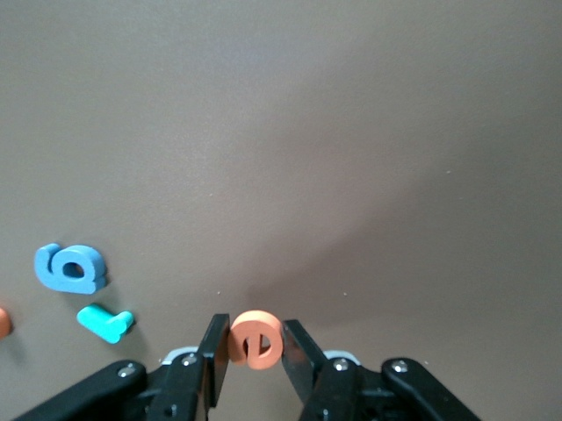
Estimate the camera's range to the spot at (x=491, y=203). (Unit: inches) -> about 6.2 inches
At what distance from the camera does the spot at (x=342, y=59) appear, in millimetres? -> about 150 millimetres
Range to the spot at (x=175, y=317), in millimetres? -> about 182 millimetres
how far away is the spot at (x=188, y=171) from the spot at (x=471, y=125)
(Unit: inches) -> about 5.2 inches
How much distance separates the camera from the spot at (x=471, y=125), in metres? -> about 0.151 metres
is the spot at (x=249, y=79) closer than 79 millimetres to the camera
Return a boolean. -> false
